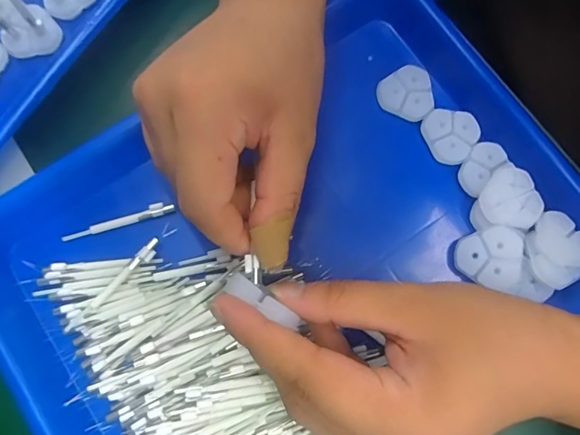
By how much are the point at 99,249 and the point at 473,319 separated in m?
0.215

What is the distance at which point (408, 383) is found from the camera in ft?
0.536

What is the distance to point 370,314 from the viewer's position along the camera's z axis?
0.187 m

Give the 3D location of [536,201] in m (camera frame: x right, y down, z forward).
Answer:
(0.149, -0.010, 0.266)

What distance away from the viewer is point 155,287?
26.2 cm

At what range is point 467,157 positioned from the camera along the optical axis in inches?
11.07

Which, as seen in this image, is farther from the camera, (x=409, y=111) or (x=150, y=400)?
(x=409, y=111)

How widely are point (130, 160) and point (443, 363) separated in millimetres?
213

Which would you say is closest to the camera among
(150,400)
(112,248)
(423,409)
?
(423,409)

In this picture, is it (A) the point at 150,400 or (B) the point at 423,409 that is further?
(A) the point at 150,400

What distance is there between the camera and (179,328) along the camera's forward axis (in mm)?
253

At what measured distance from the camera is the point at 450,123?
0.286m

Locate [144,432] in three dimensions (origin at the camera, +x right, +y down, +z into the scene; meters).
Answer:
(-0.079, 0.117, 0.240)

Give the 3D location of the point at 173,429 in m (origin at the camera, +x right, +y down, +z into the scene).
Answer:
(-0.063, 0.115, 0.239)

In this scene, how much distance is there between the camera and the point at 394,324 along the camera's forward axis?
0.602 ft

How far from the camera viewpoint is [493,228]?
0.266 m

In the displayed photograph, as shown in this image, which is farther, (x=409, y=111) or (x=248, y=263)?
(x=409, y=111)

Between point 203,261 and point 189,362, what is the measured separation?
59 mm

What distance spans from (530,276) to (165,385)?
0.739ft

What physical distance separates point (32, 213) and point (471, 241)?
0.874 ft

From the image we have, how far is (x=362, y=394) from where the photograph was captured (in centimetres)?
16.1

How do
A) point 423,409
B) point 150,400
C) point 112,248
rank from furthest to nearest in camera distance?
1. point 112,248
2. point 150,400
3. point 423,409

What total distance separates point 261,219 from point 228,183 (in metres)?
0.023
